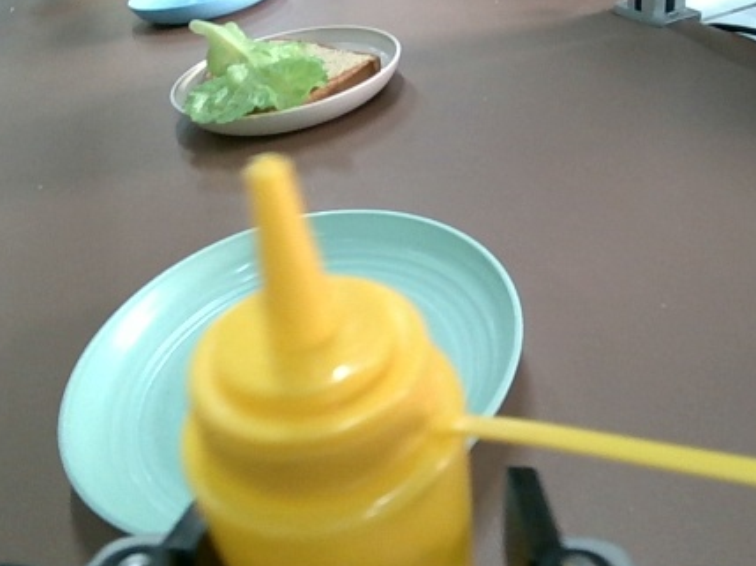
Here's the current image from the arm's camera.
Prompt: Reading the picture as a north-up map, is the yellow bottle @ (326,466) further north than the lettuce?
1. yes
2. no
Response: 2

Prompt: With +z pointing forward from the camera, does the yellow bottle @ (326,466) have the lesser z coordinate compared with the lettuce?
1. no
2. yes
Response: 2

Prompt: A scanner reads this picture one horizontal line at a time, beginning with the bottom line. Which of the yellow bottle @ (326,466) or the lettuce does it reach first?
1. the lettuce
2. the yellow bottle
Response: 2

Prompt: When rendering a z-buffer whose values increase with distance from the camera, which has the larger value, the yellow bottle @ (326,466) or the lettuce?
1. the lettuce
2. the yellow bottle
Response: 1

